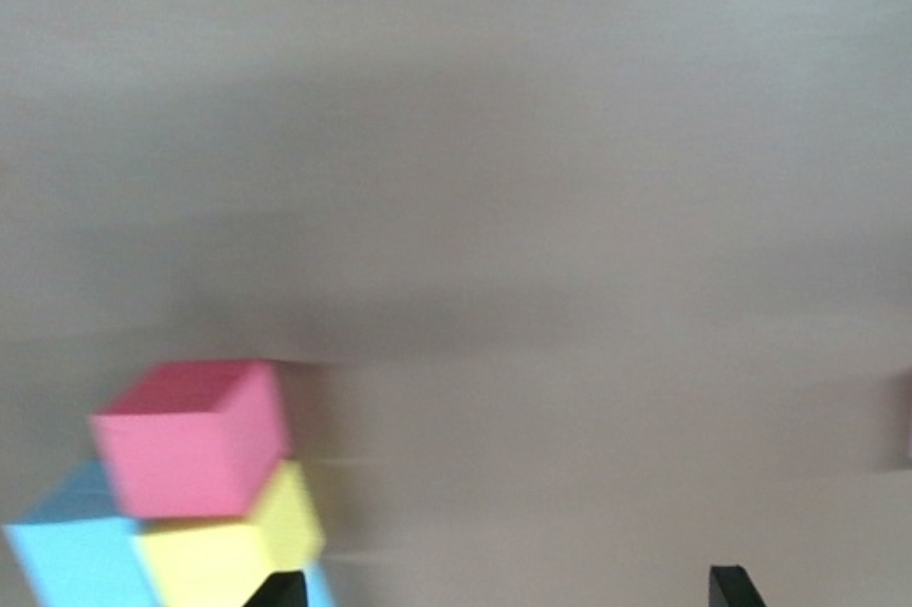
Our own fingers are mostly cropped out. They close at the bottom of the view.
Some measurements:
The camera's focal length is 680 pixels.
the yellow block at column 206, row 565 L/R of the fingertips: left
sideways alignment to the pink block at column 193, row 439 (millimetres; positive means right): -157
camera-to-yellow block at column 206, row 565 distance (millimetres): 343
forward end effector travel left to the light blue block at column 72, row 544 (millimetres): 174
L/R offset from the fingertips to the light blue block at column 72, row 544 (millimetres; count right as positive): -233
remaining stroke from fingertips to the pink block at column 193, row 439 (millimetres): 153
